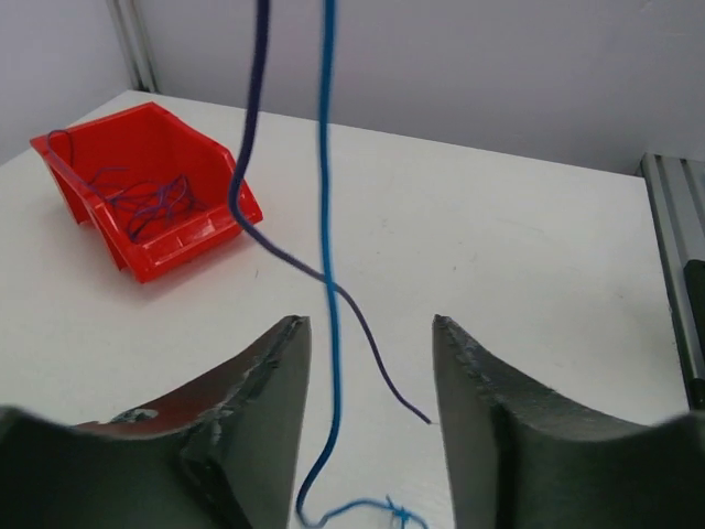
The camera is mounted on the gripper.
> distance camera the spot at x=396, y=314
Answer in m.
Looks like 0.387m.
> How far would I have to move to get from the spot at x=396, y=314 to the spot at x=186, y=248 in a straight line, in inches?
About 7.1in apart.
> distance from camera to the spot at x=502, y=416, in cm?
It's about 7.2cm away.
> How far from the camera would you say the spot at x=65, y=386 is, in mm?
Approximately 342mm.
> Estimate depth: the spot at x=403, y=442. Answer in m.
Maybe 0.308m.
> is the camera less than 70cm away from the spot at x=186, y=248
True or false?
true
